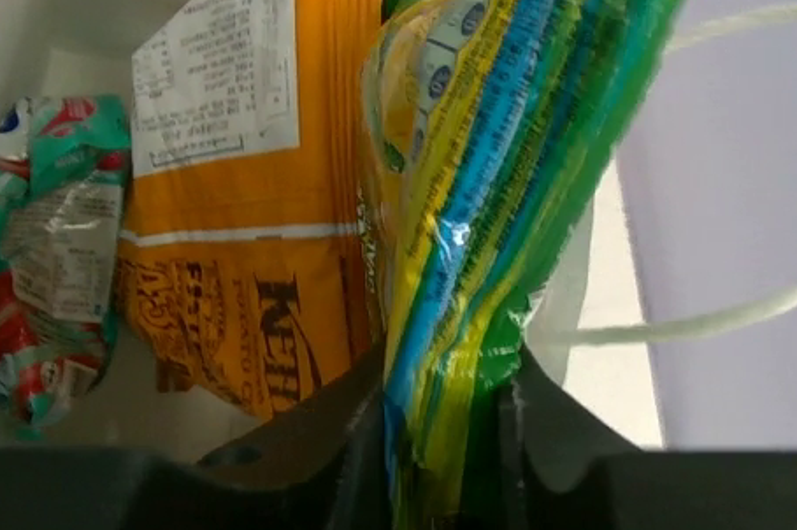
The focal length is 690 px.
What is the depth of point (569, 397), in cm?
9.6
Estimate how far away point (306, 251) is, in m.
0.183
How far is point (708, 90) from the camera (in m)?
0.499
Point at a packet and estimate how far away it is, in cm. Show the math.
Location: (28, 304)
Endpoints: (24, 421), (46, 99)
Apparent size = √((46 - 24)² + (421 - 99)²) = 323 px
True size ≈ 12.2 cm
Depth = focal length × true size / apparent size = 690 × 12.2 / 323 = 26.1 cm
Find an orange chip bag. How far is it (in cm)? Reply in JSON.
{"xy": [243, 278], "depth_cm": 20.3}
